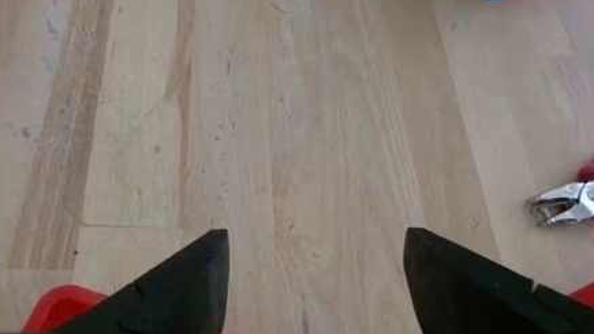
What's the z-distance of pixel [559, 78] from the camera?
36.8 cm
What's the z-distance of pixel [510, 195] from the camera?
29.3 cm
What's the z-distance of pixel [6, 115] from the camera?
20.6 cm
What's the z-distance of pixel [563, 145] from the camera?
33.3 cm
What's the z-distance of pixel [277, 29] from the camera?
29.0 cm
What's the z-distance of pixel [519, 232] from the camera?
28.2 cm
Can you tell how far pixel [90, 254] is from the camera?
19.3 cm
